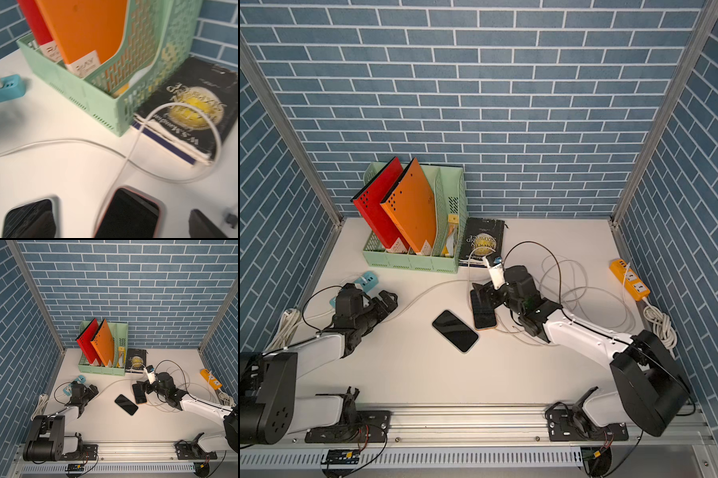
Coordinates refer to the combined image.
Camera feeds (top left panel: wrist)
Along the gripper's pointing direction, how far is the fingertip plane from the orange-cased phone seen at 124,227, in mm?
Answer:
76
